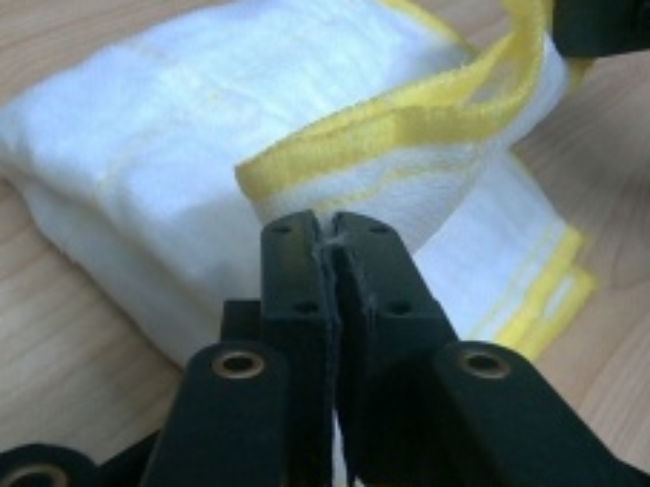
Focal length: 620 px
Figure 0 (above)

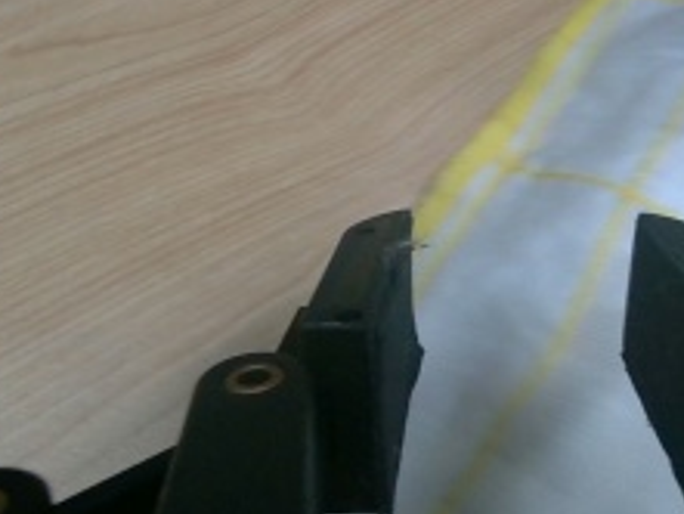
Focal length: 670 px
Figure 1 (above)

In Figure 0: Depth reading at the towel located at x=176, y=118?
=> 15 centimetres
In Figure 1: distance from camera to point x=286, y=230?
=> 16 centimetres
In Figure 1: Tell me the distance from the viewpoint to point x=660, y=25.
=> 19 centimetres
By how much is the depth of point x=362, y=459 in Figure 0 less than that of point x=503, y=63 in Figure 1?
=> 10 centimetres
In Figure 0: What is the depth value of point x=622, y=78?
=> 31 centimetres
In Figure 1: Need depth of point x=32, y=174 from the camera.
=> 17 centimetres
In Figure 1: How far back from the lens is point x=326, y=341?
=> 7 centimetres
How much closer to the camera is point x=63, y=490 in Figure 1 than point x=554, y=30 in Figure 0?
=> 4 centimetres
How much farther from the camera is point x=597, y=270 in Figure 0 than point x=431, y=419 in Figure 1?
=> 8 centimetres
